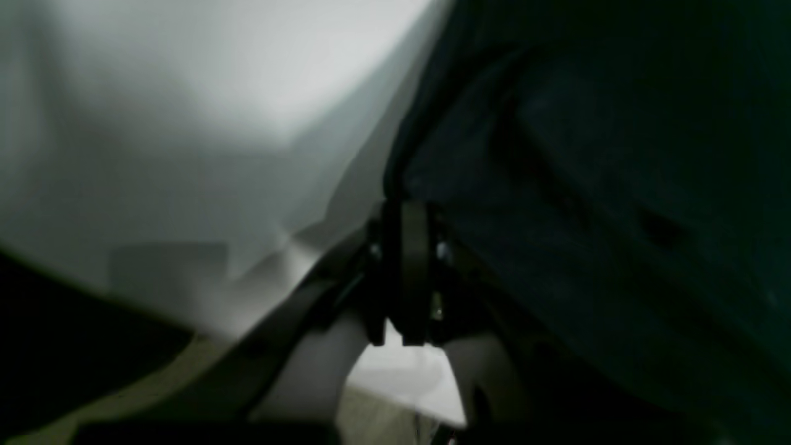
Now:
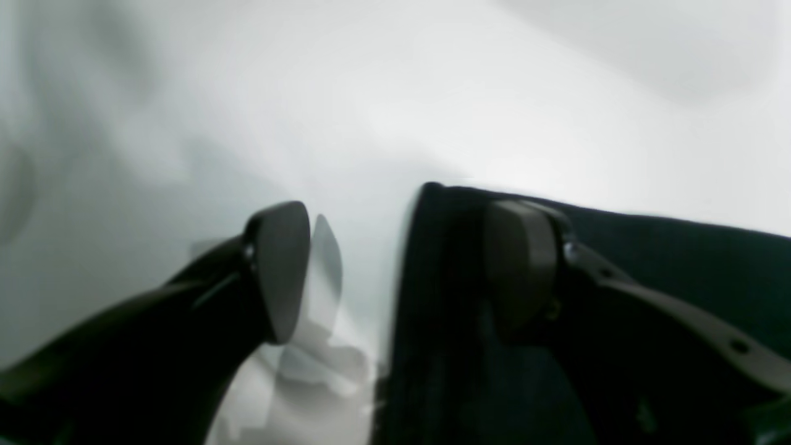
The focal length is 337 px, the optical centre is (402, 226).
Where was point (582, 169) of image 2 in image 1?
out of view
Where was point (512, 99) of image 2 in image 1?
out of view
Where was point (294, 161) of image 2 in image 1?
out of view
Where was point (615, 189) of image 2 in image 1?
out of view
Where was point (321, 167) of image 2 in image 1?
out of view
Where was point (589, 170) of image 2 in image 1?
out of view
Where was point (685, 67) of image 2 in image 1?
out of view
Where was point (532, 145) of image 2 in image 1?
out of view
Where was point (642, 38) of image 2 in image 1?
out of view
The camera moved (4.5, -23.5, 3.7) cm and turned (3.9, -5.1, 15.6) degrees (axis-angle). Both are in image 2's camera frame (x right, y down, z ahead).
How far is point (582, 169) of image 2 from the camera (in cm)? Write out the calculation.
Same point in image 1: out of view, so can't triangulate
Depth ≈ 12.9 cm
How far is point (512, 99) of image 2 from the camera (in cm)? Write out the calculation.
Same point in image 1: out of view, so can't triangulate
Depth ≈ 13.2 cm
